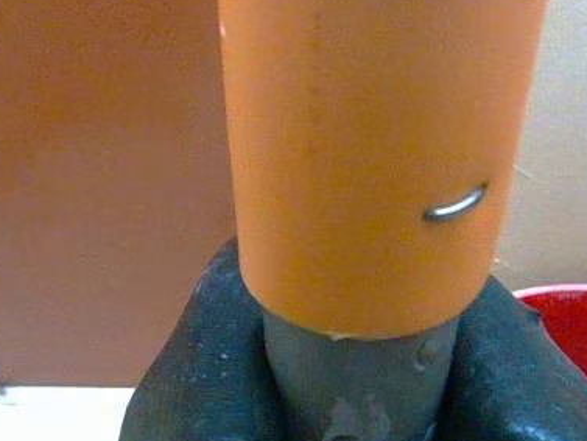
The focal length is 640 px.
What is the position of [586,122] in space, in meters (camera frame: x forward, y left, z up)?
(0.616, -0.284, 0.095)

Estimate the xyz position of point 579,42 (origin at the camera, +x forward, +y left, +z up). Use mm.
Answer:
(569, -257, 159)

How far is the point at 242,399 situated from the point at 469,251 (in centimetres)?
2.6

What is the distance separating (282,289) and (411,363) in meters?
0.015

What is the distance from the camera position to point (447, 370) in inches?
2.61

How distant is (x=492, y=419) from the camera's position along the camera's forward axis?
6.1 centimetres

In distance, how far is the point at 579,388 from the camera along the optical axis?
0.063 m

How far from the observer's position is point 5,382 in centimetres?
103.4

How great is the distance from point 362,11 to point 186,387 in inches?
1.51

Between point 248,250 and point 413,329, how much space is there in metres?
0.017

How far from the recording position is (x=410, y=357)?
0.061 meters

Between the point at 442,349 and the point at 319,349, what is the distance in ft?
0.042

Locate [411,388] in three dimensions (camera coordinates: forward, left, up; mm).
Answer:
(64, -12, -17)

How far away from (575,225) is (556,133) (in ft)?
0.409

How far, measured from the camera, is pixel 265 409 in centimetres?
6.3

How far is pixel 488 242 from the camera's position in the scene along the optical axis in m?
0.058

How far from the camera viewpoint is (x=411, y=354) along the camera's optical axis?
0.199 ft

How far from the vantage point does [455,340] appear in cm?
6.8
